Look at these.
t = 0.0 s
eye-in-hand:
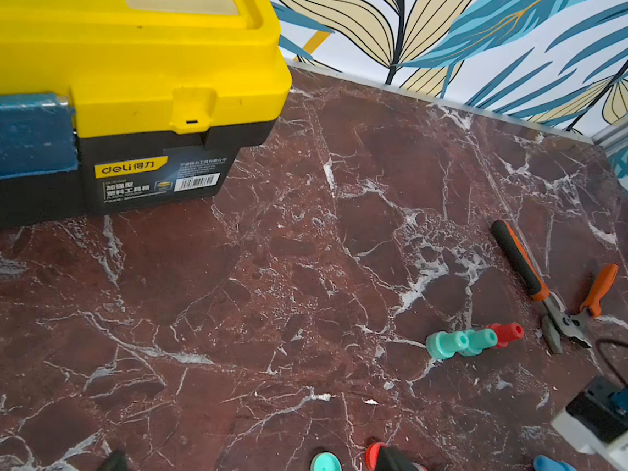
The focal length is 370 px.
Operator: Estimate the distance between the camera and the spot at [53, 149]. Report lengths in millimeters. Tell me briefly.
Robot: The spot at [53, 149] is at a depth of 195 millimetres.
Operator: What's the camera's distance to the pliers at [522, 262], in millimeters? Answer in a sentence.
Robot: The distance between the lens and the pliers at [522, 262] is 543 millimetres.
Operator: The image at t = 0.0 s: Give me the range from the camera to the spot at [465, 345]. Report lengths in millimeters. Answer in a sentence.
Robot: The range from the camera to the spot at [465, 345] is 403 millimetres.
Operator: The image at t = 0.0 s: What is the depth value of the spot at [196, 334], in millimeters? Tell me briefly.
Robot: The scene depth at the spot at [196, 334] is 312 millimetres.
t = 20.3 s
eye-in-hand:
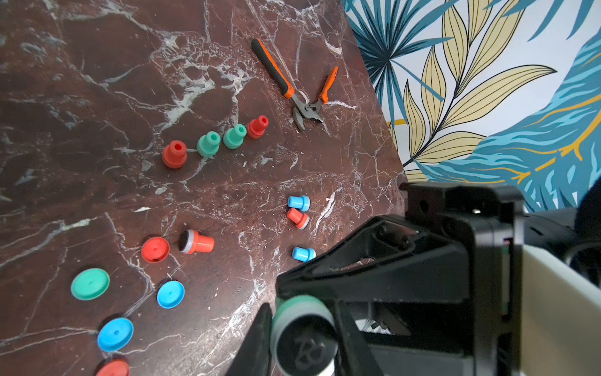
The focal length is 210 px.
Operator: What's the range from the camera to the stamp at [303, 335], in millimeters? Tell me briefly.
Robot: The depth of the stamp at [303, 335] is 79 millimetres.
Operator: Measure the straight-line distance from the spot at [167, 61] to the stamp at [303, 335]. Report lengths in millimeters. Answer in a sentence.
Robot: The direct distance between the spot at [167, 61] and the stamp at [303, 335] works out to 362 millimetres.
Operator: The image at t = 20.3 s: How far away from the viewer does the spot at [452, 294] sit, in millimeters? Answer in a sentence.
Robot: Relative to the camera, the spot at [452, 294] sits at a depth of 88 millimetres.
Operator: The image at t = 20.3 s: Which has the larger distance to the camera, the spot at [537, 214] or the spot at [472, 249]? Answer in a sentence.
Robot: Between the spot at [537, 214] and the spot at [472, 249], the one lying at greater depth is the spot at [537, 214].
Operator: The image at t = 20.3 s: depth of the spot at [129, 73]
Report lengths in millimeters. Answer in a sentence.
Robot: The estimated depth of the spot at [129, 73] from the camera is 273 millimetres.
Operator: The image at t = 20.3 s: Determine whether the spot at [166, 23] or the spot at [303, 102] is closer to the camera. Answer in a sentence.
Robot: Between the spot at [166, 23] and the spot at [303, 102], the one more in the foreground is the spot at [166, 23].
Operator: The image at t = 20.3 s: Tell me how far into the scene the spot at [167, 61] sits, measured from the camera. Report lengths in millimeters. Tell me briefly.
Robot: The depth of the spot at [167, 61] is 302 millimetres.
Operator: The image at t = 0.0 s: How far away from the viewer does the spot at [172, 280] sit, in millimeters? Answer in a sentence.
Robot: The z-distance from the camera to the spot at [172, 280] is 321 millimetres.
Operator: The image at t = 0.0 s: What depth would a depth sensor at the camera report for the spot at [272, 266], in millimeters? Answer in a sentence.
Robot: The camera sees the spot at [272, 266] at a depth of 378 millimetres.
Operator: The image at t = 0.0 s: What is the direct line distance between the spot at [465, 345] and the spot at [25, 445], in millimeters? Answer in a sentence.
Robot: Going straight from the spot at [465, 345] to the spot at [25, 445] covers 396 millimetres.
